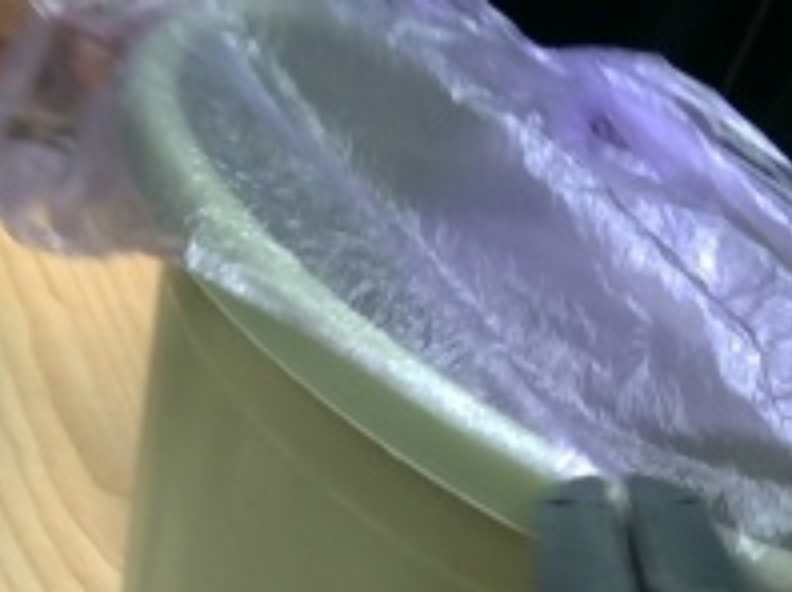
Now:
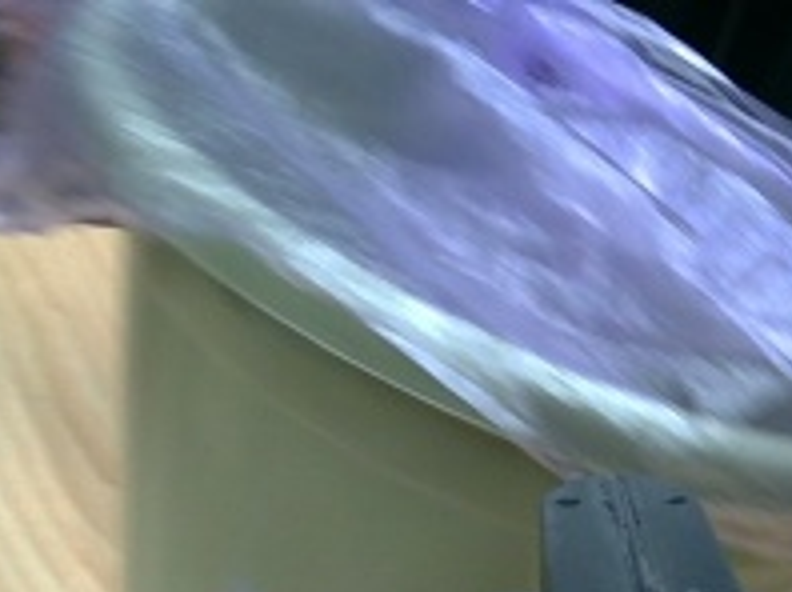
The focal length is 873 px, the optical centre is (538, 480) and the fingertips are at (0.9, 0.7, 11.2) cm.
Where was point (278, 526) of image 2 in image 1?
out of view
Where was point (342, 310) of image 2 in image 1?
[380, 391]
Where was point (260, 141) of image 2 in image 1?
[322, 204]
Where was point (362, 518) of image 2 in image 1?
out of view
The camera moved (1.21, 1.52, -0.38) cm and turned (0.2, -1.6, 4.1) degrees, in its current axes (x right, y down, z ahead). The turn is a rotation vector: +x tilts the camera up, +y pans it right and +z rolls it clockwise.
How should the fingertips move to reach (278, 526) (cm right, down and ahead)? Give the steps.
Same point in image 1: out of view, so can't triangulate
Depth by eye ≈ 15.1 cm
Right of the camera = (x − centre x) × depth / focal length = (278 − 538) × 15.1 / 873 = -4.5 cm
Down from the camera = (y − centre y) × depth / focal length = (526 − 480) × 15.1 / 873 = 0.8 cm
Offset = (right, down, depth) − fingertips = (-4.5, 0.8, 15.1) − (0.9, 0.7, 11.2) = (-5.4, 0.1, 3.9) cm
Between the fingers? no
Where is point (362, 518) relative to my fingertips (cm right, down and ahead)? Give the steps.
Same point in image 1: out of view, so can't triangulate
Depth by eye ≈ 14.3 cm
Right of the camera = (x − centre x) × depth / focal length = (362 − 538) × 14.3 / 873 = -2.9 cm
Down from the camera = (y − centre y) × depth / focal length = (518 − 480) × 14.3 / 873 = 0.6 cm
Offset = (right, down, depth) − fingertips = (-2.9, 0.6, 14.3) − (0.9, 0.7, 11.2) = (-3.8, -0.1, 3.1) cm
Between the fingers? no
